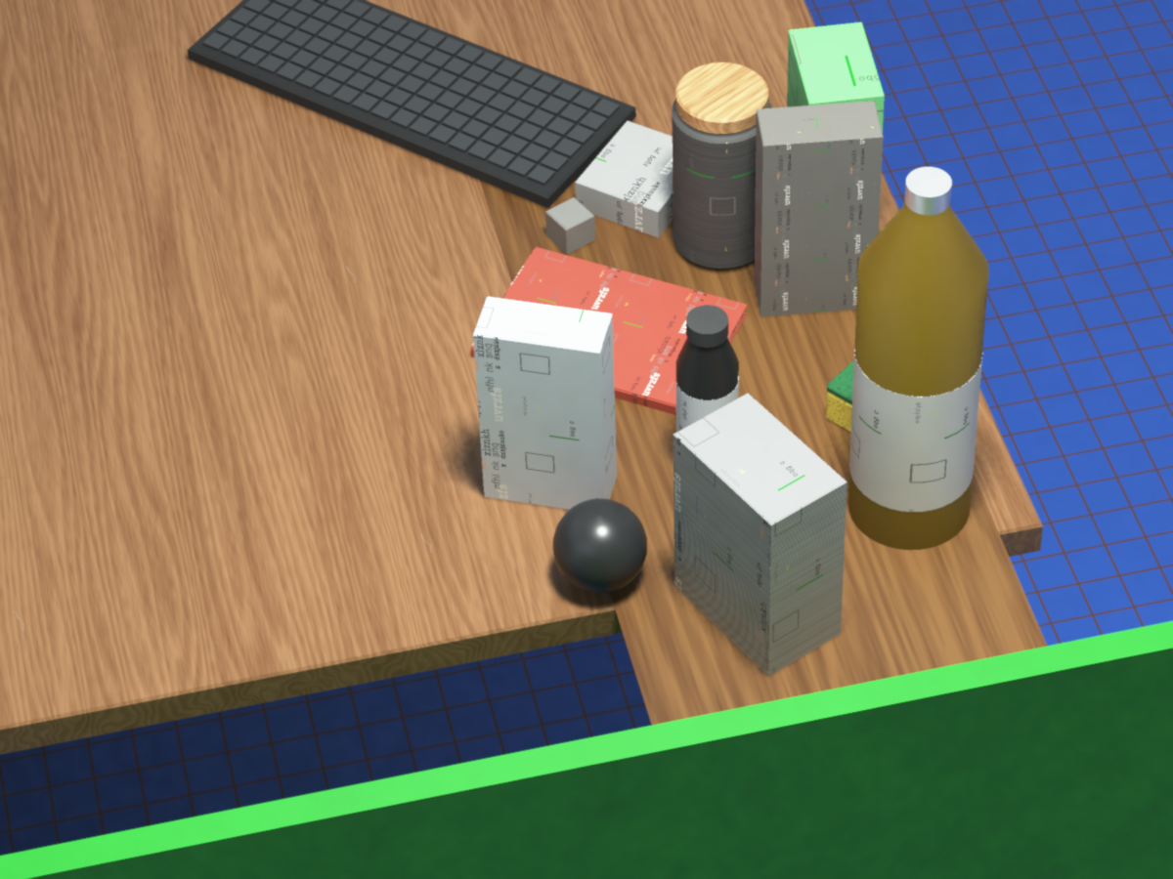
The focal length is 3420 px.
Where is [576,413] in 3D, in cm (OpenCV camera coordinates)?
(-0.7, -1.8, 240.4)

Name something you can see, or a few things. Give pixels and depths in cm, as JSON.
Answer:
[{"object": "jar", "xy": [716, 163], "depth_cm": 256.8}, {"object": "keyboard", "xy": [418, 90], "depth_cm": 279.0}]

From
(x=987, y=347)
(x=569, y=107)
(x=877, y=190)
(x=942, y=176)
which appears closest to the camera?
(x=942, y=176)

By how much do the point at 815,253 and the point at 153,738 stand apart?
1.16 meters

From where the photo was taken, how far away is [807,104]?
2552 millimetres

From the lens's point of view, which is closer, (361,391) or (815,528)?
(815,528)

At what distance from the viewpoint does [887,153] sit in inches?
159.18

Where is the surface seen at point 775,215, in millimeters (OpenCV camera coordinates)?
(140, -166, 2540)

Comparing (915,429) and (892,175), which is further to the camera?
(892,175)

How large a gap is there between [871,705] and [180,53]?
1085 millimetres

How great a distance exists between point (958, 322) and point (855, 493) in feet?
0.65

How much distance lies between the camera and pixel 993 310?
12.639 feet

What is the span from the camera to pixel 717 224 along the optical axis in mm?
2612

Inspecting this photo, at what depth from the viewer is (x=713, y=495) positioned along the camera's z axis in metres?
2.31

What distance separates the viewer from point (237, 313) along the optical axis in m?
2.63

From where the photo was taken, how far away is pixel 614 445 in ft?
8.10

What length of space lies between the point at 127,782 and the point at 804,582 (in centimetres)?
127.1

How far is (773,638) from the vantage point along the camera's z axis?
2337 mm
